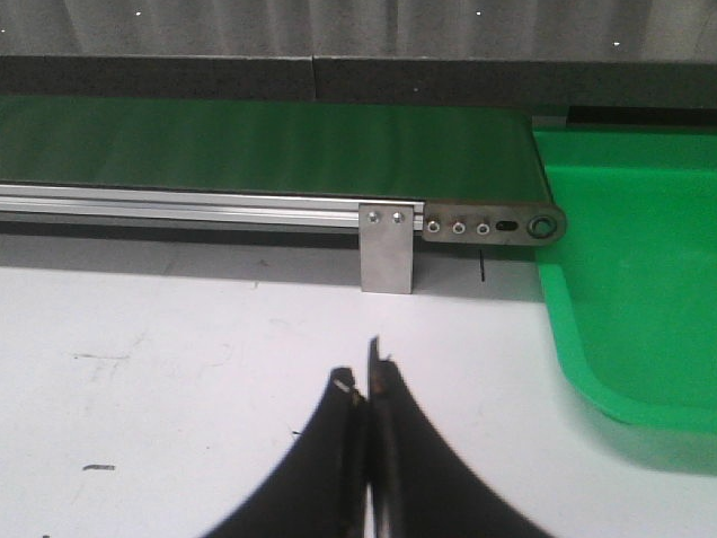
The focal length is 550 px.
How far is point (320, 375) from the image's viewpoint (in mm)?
316

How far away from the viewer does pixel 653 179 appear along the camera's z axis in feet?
1.596

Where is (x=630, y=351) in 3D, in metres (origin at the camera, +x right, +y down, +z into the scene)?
(0.157, 0.047, 0.325)

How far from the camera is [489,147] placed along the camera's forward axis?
0.383 meters

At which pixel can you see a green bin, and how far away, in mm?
[640,291], 366 mm

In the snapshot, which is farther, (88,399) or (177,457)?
(88,399)

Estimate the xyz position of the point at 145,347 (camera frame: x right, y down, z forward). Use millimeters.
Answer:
(-128, 47, 336)

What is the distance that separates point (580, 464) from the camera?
0.268 m

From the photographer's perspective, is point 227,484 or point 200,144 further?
point 200,144

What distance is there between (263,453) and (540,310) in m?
0.189

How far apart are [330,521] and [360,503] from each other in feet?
0.078

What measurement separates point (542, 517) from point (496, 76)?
351mm

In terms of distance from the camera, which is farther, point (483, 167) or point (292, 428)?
point (483, 167)

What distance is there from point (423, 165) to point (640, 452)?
0.204 metres

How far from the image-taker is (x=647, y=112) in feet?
1.574

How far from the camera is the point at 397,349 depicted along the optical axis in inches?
12.99

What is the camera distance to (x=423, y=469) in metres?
0.076

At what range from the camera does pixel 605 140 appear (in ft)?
1.608
